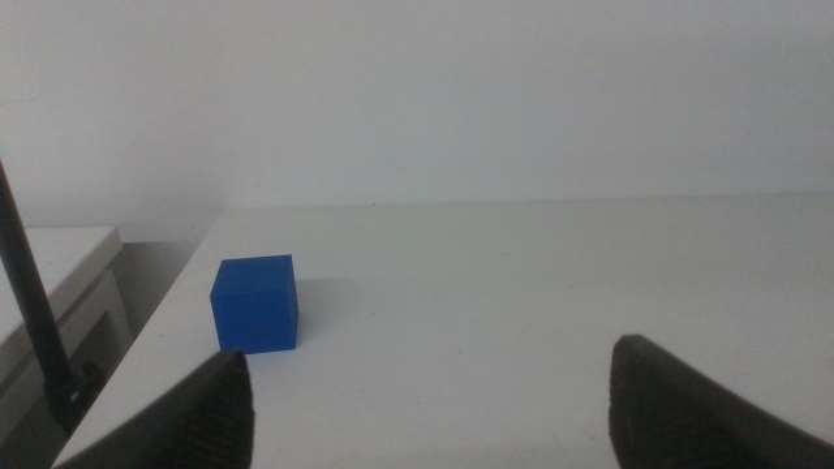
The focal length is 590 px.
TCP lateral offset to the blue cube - left by 11.3 cm
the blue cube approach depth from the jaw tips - 25.5 cm
